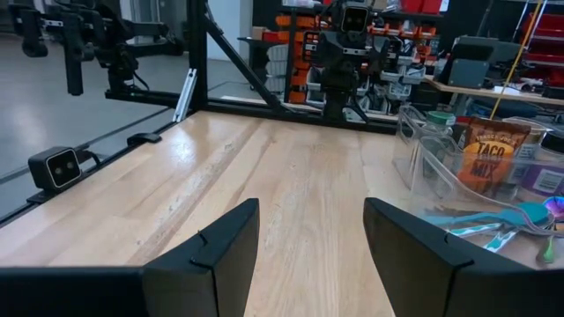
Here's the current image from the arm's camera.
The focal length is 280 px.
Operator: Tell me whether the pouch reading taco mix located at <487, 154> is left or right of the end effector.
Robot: right
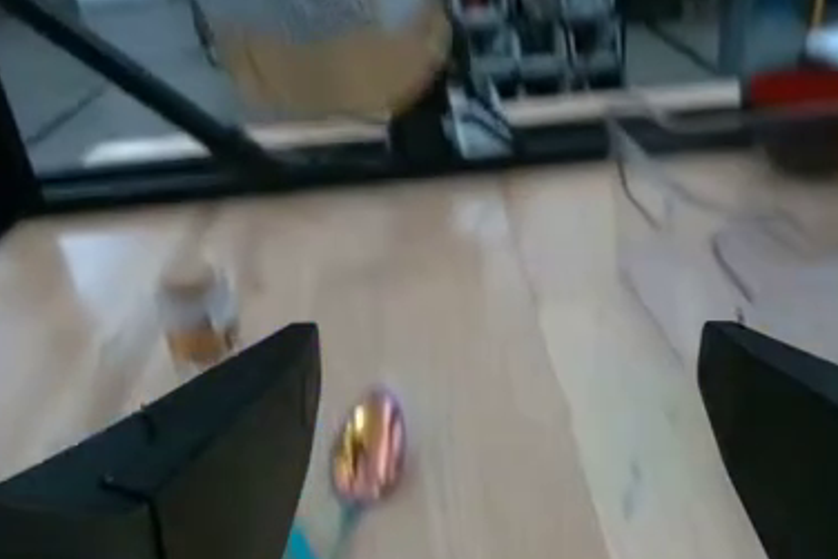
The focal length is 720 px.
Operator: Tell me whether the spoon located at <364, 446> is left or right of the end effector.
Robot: left
